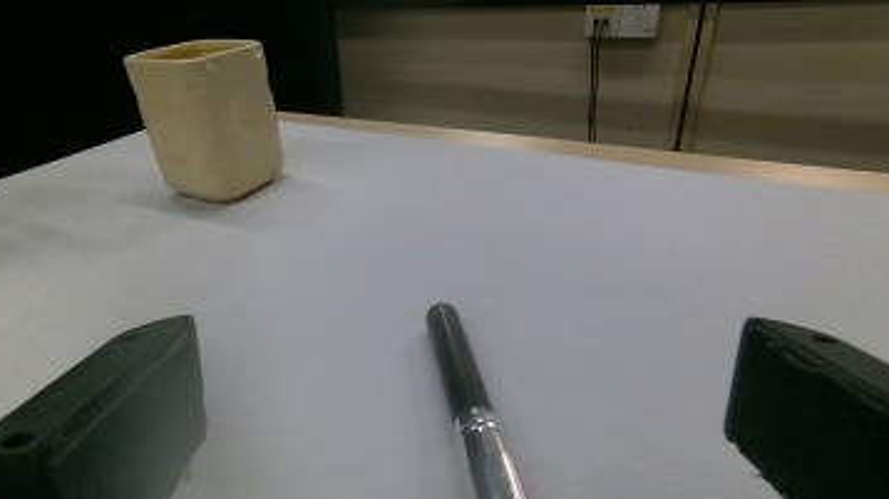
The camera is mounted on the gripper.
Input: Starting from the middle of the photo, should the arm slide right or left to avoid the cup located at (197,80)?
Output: right
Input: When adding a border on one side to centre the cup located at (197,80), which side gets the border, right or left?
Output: left
